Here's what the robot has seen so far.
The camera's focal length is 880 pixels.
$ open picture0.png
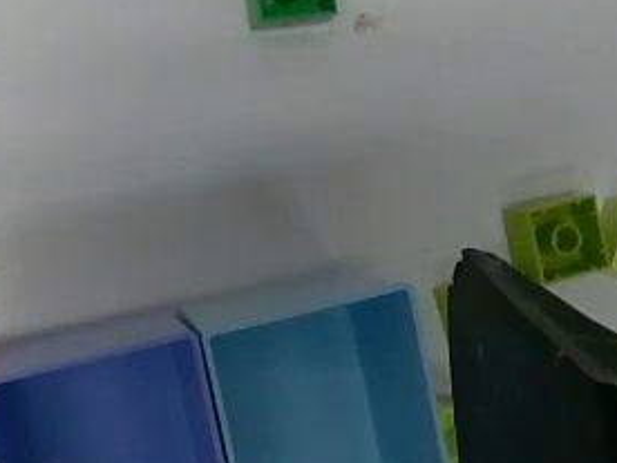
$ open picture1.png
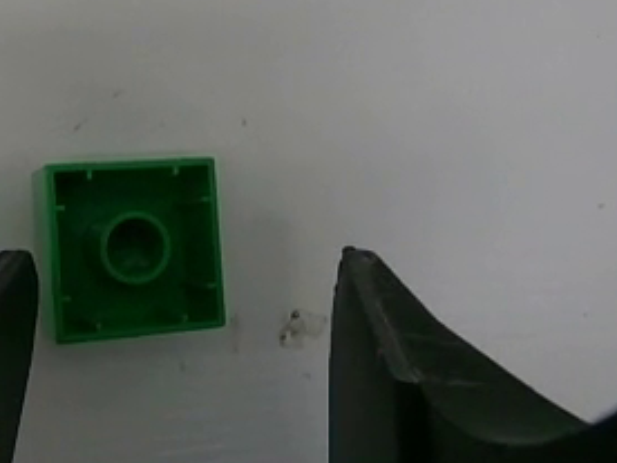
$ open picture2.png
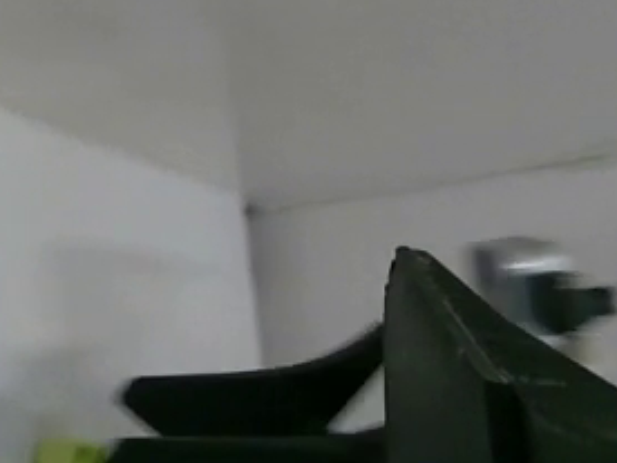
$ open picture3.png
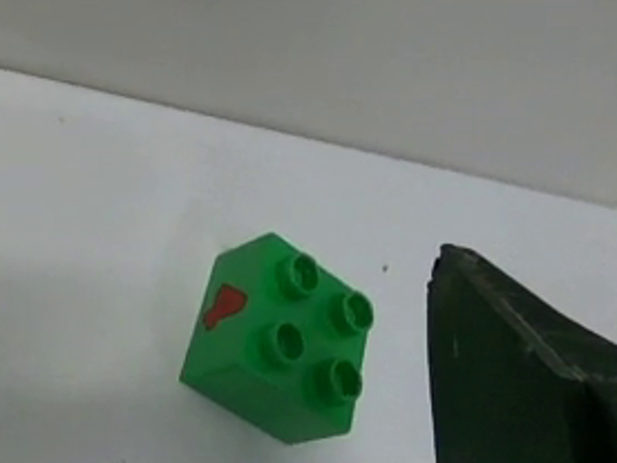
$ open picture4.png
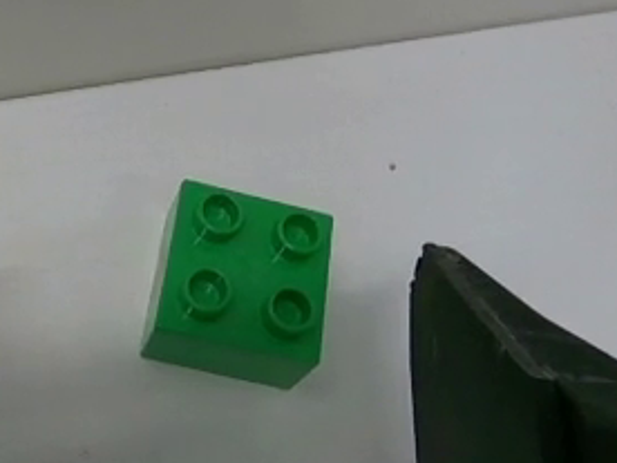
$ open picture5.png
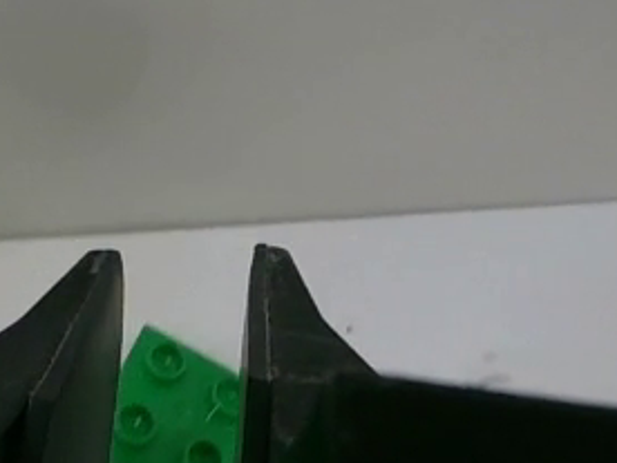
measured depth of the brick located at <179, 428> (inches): 7.3
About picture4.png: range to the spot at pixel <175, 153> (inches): 7.6
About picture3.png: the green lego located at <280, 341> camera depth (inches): 7.0
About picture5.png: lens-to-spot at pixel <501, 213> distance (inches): 11.3
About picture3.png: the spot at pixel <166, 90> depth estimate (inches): 7.8
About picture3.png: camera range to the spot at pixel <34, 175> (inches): 6.6
